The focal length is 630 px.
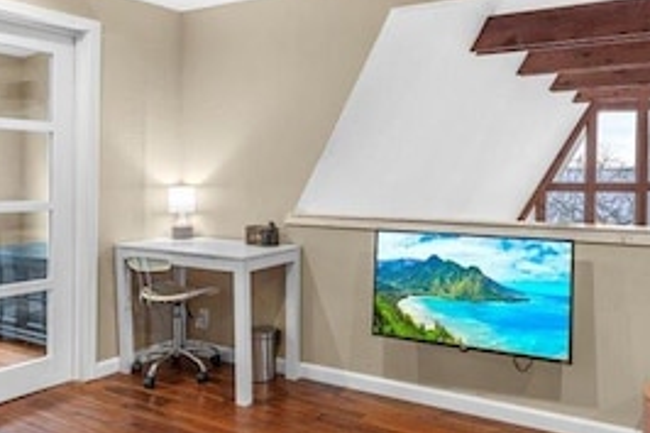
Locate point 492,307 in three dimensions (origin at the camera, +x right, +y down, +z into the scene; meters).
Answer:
(0.89, 0.47, 3.37)

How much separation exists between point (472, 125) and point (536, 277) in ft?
7.46

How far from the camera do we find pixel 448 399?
372 cm

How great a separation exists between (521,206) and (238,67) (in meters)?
4.28

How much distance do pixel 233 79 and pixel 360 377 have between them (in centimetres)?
219

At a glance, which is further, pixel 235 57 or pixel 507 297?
pixel 235 57

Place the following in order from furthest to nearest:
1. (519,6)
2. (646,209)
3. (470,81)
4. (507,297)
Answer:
(646,209) > (470,81) > (519,6) > (507,297)

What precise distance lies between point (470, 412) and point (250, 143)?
224 cm

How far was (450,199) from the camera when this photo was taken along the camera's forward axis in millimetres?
5784

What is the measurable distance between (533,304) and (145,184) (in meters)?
2.74

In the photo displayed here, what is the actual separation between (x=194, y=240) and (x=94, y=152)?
95 centimetres

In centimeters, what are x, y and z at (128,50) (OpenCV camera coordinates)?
(-134, -115, 429)

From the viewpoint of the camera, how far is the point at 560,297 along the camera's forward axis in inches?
125

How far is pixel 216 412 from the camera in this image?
145 inches

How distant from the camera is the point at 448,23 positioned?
403 cm

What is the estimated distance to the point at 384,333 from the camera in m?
3.74

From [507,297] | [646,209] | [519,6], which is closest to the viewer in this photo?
[507,297]

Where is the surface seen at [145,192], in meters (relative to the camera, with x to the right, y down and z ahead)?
(-1.26, -0.19, 4.51)

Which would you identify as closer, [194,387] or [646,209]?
[194,387]

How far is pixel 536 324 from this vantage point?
323 cm

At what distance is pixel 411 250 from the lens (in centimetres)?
366

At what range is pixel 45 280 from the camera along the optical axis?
4.03m

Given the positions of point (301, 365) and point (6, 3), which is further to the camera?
point (301, 365)
